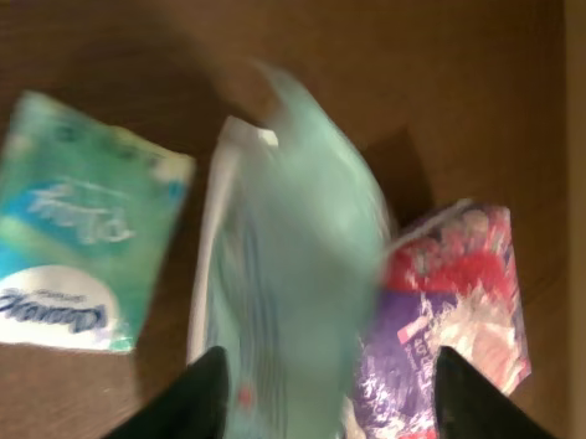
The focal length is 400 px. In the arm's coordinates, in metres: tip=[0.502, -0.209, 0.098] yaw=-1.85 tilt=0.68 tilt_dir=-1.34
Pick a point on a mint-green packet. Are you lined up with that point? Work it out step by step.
Mint-green packet: at (52, 287)
Where the gripper would land if it went straight down: (197, 281)
Error right in the image ≈ -0.052 m
Error up in the image ≈ 0.010 m
Image right, in the arm's axes = (cos(yaw), sin(yaw)) = (cos(-1.85), sin(-1.85)) = (-0.276, -0.961)
Image up, in the arm's axes = (-sin(yaw), cos(yaw)) = (0.961, -0.276)
Move = error right × image right + error up × image up = -0.052 × (-0.276, -0.961) + 0.010 × (0.961, -0.276) = (0.024, 0.047) m
Goal = tip + move = (0.502, -0.209) + (0.024, 0.047) = (0.526, -0.162) m
Distance to move = √(0.024² + 0.047²) = 0.053 m
Lined up (within 0.02 m)? 0.053 ≥ 0.02, so no
